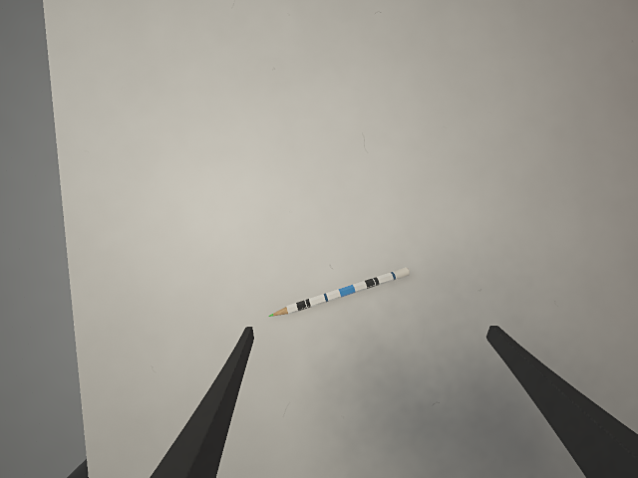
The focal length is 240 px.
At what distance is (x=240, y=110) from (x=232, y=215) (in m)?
0.096

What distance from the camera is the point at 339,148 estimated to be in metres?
0.220

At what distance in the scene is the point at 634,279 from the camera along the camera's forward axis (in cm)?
23.4

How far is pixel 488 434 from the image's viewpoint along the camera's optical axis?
21.7 cm

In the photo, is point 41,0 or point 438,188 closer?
point 438,188

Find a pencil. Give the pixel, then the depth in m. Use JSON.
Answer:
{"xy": [342, 292], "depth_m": 0.207}

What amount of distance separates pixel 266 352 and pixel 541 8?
0.431 m

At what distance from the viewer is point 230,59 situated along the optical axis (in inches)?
8.53

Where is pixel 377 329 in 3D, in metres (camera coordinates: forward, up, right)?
(0.215, -0.081, 0.053)

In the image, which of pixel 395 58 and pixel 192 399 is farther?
pixel 395 58

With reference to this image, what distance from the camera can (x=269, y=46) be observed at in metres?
0.220

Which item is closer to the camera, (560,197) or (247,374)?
(247,374)

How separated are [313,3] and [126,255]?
0.286 metres

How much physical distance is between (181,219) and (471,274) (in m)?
0.267

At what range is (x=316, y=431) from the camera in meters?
0.207

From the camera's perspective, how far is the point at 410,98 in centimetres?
22.7

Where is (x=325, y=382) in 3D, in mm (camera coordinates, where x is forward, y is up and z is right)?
(209, -127, 6)

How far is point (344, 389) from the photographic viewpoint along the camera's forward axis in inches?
8.27
